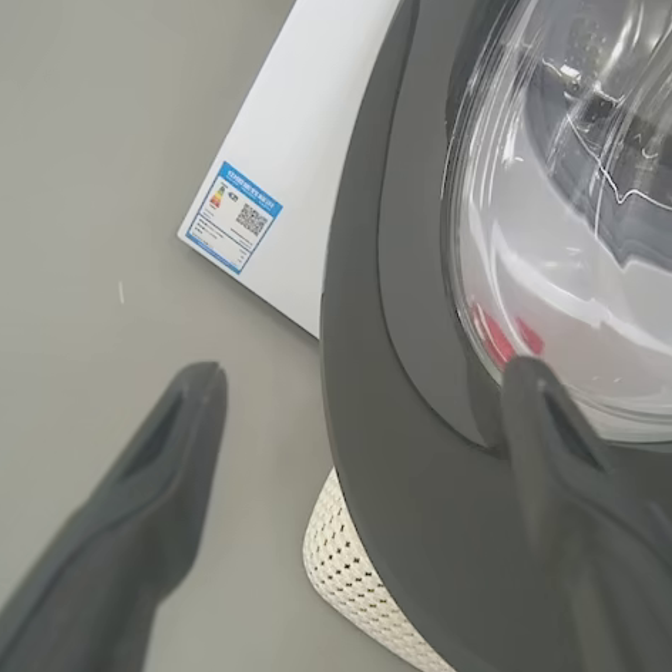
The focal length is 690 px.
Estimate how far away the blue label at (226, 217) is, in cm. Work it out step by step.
Actual size ≈ 7.6 cm
Edge pixels: (199, 201), (263, 238)
Apparent size = √((263 − 199)² + (238 − 201)²) = 74 px
Depth = focal length × actual size / apparent size = 690 × 7.6 / 74 = 70.9 cm
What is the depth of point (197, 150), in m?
0.884
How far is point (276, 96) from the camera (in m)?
0.599
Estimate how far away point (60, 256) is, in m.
0.695
